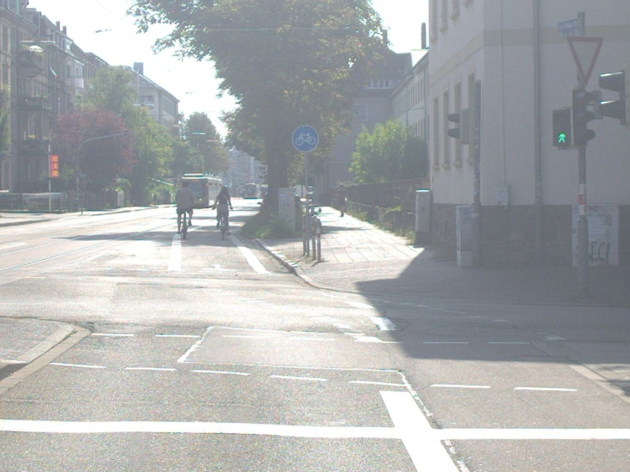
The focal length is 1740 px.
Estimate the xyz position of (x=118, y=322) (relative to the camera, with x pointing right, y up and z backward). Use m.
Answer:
(-2.22, -0.97, -19.58)

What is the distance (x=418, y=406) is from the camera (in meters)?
13.0

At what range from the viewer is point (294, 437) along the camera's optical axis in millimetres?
11093

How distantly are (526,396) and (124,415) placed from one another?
11.2 feet

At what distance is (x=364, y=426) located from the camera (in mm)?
11827

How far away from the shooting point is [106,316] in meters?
20.3

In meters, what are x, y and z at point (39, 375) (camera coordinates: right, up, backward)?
(-2.31, -1.16, -14.53)

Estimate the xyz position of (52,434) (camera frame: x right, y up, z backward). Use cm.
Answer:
(-167, -126, -1103)

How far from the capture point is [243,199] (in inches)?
2085

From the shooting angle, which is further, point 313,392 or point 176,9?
point 176,9

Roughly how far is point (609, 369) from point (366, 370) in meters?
2.24

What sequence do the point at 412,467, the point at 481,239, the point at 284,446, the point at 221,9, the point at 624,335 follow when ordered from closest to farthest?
the point at 412,467 < the point at 284,446 < the point at 624,335 < the point at 481,239 < the point at 221,9

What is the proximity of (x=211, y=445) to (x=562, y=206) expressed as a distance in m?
20.1

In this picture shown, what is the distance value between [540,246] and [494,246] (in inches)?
32.4

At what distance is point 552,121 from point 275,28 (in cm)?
3004

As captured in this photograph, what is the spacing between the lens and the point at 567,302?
82.5 feet

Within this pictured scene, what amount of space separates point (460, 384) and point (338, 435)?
3.44 meters

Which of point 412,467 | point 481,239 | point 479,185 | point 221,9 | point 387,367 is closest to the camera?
point 412,467

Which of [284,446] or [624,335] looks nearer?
[284,446]

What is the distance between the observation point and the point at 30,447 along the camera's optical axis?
10563 millimetres

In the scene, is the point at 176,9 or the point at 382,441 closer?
the point at 382,441

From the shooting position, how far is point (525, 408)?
12.9 meters

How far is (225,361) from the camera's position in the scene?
16.0 metres
